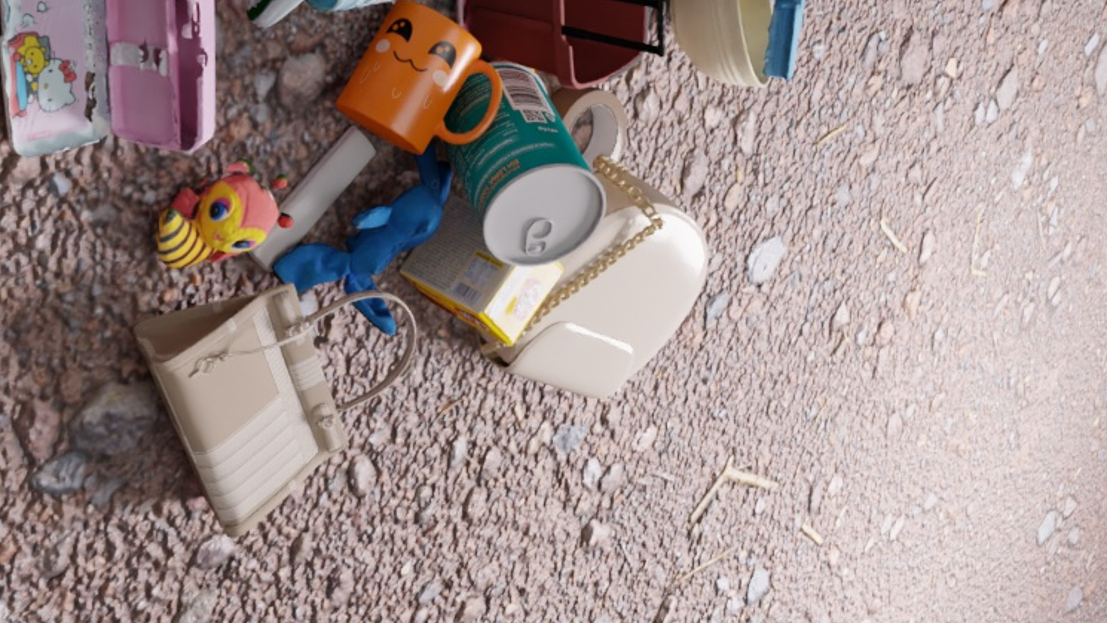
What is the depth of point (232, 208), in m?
0.97
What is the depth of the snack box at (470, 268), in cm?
115.2
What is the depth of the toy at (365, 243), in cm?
109.7
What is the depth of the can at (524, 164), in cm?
109.8
